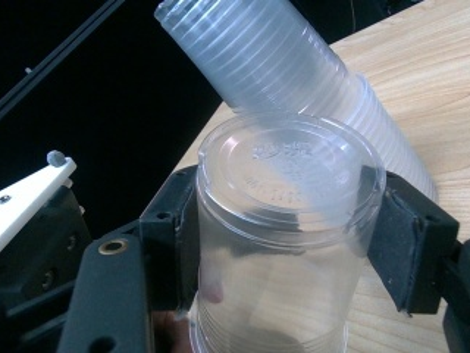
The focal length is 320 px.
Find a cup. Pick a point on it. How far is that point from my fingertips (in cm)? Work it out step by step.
Where the fingertips would meet: pixel (276, 194), depth ≈ 11.2 cm
Cup: pixel (291, 180), depth ≈ 8.8 cm
Forward = object depth - fingertip depth = 8.8 - 11.2 = -2.4 cm
Right of the fingertips ≈ 0.2 cm
Down from the fingertips ≈ -0.5 cm
Straight-line distance = √(forward² + right² + down²) = √((-2.4)² + 0.2² + (-0.5)²) = 2.5 cm
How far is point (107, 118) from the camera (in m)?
0.84
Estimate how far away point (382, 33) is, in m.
0.40
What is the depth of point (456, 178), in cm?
20.0
